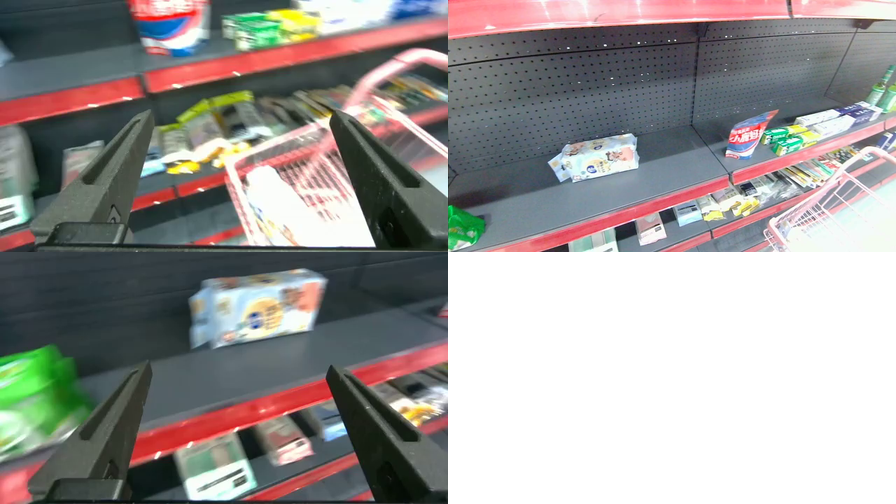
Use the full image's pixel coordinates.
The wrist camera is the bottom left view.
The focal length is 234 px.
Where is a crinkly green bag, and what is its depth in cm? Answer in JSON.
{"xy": [34, 398], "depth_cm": 24.9}
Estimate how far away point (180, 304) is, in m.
0.564
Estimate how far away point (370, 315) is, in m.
0.507
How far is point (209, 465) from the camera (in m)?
0.644
